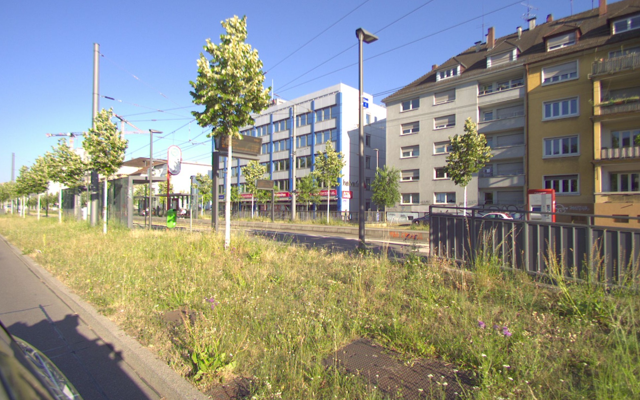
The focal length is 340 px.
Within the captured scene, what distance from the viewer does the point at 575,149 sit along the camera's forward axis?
116 feet

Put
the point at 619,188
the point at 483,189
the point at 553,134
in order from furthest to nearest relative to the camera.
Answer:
the point at 483,189 → the point at 553,134 → the point at 619,188

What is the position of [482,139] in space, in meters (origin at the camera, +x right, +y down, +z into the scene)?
(8.64, -3.12, 18.16)

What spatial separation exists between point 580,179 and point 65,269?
35.6 meters

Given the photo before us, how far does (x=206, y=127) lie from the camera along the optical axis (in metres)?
8.17

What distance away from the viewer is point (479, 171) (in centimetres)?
1837

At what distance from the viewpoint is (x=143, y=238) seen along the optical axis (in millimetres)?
11068

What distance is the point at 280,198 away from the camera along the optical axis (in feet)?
185

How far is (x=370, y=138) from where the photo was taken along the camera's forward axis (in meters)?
53.1

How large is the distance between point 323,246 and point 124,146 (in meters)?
11.9

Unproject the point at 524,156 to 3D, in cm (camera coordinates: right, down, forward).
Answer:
(1927, -402, 3223)

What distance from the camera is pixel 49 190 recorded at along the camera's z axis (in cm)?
2860

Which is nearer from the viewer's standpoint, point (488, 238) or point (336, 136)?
point (488, 238)

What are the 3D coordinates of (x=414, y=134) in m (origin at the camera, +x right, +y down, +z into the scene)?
(11.12, -7.50, 40.01)

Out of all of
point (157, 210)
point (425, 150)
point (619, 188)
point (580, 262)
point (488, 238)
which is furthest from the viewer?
point (157, 210)

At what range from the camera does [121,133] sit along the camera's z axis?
14.9 m

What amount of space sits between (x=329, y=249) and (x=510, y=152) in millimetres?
32166

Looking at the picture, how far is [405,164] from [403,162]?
35cm

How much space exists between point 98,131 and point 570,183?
3503 cm

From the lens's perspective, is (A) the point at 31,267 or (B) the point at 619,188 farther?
(B) the point at 619,188

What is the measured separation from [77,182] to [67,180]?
64cm

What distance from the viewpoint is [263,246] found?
846cm
